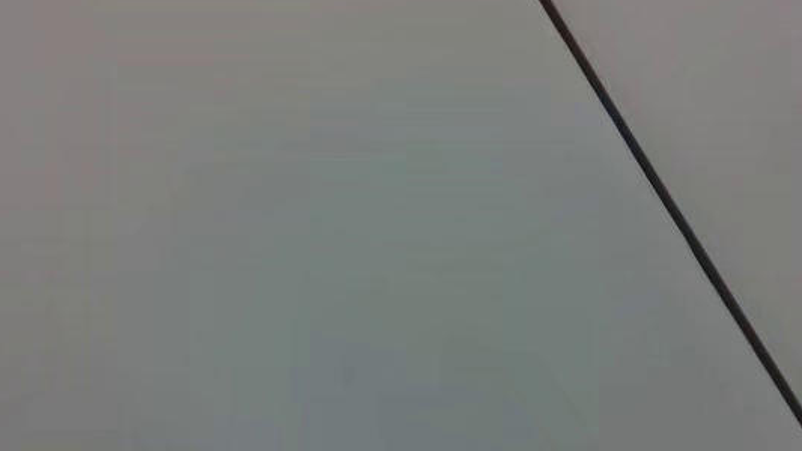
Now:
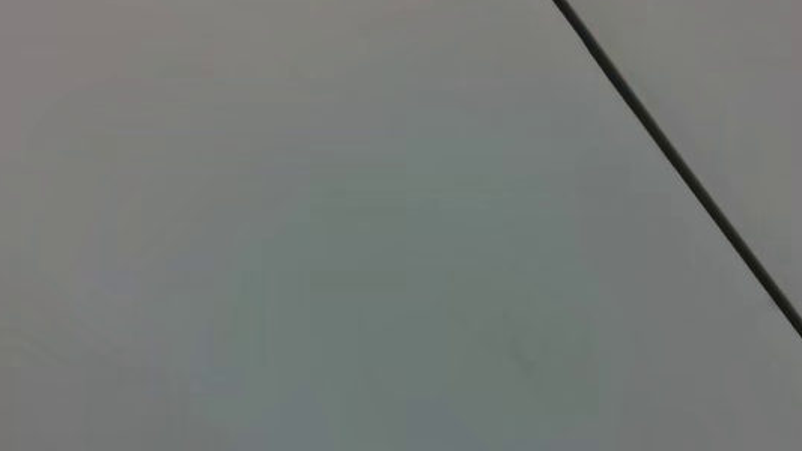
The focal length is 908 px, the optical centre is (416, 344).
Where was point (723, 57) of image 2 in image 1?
out of view
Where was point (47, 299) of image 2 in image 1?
[158, 415]
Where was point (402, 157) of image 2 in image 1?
[500, 323]
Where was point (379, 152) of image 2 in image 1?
[479, 316]
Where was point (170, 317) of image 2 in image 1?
[268, 446]
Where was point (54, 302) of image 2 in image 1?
[165, 419]
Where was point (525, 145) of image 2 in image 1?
[618, 325]
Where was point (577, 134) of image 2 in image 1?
[668, 321]
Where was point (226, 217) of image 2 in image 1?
[331, 359]
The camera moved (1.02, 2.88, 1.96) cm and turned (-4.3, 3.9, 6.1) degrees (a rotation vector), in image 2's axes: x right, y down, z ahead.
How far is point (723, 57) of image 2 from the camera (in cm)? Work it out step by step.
Match in image 1: out of view, so can't triangulate
Depth ≈ 28.7 cm
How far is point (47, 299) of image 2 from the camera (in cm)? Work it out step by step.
Match in image 1: (158, 415)
Lens distortion: small
Without the rotation = (158, 415) rotated by (4.3, -3.9, -6.1) degrees = (97, 378)
Shift in y = 378 − 299 = 79 px
Pixels from centre = 378 − 344 = 34 px
Depth = (focal length × move down − pixels from centre × move ahead) / shift = (908 × 2.88 − 34 × 1.96) / 79 = (2615.04 − 66.64) / 79 = 2548.4 / 79 = 32.3 cm
